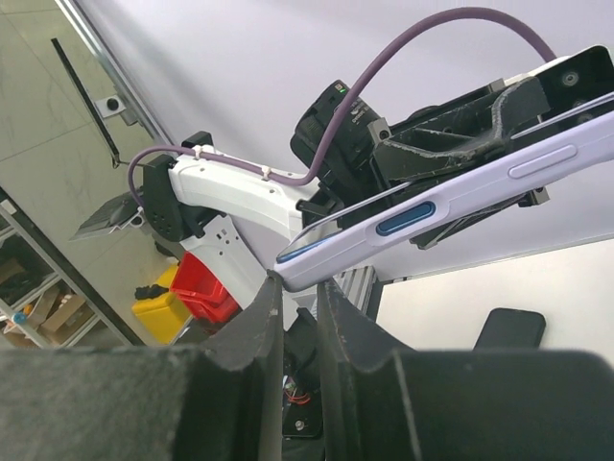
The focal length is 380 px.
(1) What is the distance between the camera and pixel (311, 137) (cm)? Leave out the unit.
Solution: 29
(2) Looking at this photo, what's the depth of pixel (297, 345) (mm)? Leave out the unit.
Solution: 560
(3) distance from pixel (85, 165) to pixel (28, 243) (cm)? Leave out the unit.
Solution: 62
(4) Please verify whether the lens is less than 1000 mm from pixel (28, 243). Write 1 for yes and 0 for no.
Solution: 0
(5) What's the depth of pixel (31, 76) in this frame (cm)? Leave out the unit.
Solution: 239
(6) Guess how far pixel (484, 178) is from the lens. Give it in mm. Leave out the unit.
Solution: 112
